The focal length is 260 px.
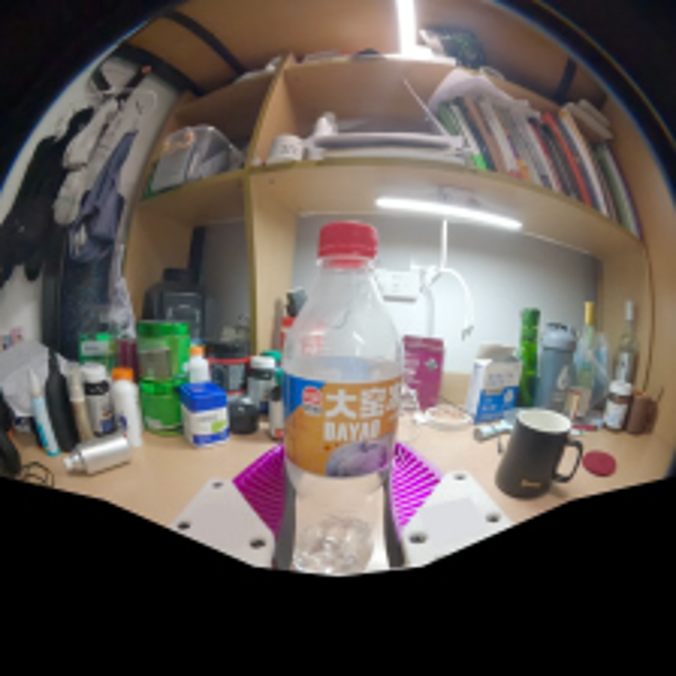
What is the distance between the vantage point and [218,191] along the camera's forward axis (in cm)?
48.1

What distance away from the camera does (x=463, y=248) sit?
699 millimetres

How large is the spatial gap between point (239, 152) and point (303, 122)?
0.220m

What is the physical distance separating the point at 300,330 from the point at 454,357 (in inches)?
28.76

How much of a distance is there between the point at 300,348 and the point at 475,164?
1.732ft

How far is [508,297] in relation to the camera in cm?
68.6

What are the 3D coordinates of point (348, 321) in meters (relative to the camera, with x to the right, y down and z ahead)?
(0.003, -0.006, 0.096)

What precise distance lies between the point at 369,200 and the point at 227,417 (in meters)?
0.510

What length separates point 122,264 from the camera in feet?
1.554

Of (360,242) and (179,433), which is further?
(179,433)

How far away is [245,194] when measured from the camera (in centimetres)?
43.3

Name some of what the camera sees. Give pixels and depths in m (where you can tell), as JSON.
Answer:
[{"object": "clear plastic water bottle", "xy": [339, 393]}, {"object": "wooden desk", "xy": [620, 484]}, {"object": "black mug", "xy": [538, 454], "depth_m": 0.213}]

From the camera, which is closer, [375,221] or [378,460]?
[378,460]

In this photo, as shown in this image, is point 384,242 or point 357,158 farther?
point 384,242

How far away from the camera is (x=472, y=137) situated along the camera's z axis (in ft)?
1.210

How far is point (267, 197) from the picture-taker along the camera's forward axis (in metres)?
0.492

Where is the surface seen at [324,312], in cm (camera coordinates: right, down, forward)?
(-0.6, -0.9, 9.9)

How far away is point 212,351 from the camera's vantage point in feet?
1.510
